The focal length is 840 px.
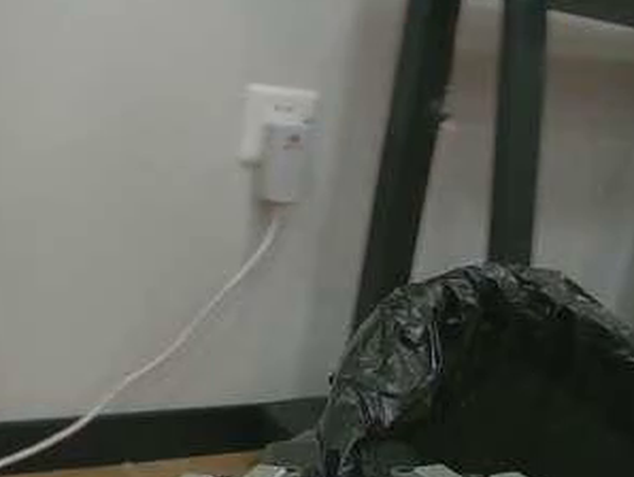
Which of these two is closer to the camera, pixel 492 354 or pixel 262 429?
pixel 492 354

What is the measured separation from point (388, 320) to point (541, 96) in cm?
54.0

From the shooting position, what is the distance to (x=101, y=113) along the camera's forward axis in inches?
32.55

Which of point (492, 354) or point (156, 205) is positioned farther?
point (156, 205)

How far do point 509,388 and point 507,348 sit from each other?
0.051ft

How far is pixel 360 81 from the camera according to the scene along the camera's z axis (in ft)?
3.132

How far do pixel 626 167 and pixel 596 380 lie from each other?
0.984 meters

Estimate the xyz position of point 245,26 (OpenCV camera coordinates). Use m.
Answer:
(-0.075, -0.219, 0.874)

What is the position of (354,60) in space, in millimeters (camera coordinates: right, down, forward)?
(41, -198, 944)

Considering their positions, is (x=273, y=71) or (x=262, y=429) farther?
(x=262, y=429)

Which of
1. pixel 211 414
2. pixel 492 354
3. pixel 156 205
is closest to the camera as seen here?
pixel 492 354

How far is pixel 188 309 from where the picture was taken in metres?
0.927

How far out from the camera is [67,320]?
86.5 cm

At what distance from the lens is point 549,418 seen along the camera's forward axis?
0.945ft

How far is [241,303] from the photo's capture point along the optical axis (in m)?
0.958

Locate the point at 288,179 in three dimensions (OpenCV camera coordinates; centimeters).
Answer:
(-3.1, -6.3, 90.4)

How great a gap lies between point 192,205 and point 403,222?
225 millimetres

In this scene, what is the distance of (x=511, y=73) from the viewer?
711 millimetres

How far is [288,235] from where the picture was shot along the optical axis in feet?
3.159

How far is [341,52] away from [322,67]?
0.028 metres

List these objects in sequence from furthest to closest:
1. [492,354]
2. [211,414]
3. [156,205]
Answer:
1. [211,414]
2. [156,205]
3. [492,354]

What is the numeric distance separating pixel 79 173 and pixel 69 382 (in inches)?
8.91

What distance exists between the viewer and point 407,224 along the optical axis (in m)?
0.860
